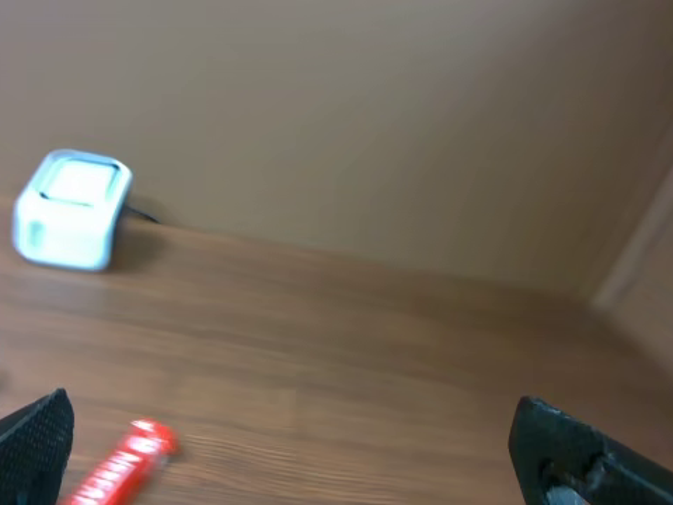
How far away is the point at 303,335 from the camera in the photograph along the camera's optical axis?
0.454 meters

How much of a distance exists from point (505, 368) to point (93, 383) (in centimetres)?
39.9

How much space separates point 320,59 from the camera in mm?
540

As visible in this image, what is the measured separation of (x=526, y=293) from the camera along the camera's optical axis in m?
0.696

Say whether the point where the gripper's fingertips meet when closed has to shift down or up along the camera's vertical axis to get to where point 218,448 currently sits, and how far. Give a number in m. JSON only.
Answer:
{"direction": "down", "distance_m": 0.100}

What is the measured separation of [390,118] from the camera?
581 millimetres

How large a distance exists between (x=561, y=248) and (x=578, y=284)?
7.2 centimetres

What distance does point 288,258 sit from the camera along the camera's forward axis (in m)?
0.601

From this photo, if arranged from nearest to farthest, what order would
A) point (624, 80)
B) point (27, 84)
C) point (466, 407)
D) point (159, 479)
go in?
point (159, 479) → point (466, 407) → point (27, 84) → point (624, 80)

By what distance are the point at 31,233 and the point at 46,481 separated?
432 mm

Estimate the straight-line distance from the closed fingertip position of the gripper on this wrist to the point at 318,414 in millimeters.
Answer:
283

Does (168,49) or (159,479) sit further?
(168,49)

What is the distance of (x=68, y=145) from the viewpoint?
1.784 feet

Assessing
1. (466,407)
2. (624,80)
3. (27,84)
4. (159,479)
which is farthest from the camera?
(624,80)

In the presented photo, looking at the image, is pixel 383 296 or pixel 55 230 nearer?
pixel 55 230

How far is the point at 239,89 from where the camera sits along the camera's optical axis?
0.542m

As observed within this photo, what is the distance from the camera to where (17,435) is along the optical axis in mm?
72

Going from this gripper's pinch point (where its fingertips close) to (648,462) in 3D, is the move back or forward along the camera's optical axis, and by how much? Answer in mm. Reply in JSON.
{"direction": "back", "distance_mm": 23}

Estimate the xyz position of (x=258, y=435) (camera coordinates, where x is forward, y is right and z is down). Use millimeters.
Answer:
(325, -57, 133)

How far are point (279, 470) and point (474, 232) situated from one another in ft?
1.528

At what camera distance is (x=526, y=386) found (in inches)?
18.78

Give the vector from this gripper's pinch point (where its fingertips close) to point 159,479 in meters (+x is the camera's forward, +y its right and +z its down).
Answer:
(0.179, -0.101, 0.107)

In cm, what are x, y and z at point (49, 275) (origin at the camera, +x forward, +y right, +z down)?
(43.0, -28.9, 2.3)

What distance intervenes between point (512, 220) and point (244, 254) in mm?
378

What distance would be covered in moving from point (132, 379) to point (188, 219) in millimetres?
306

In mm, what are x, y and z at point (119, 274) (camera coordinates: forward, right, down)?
(464, -231, 23)

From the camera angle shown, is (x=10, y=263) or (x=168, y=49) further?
(x=168, y=49)
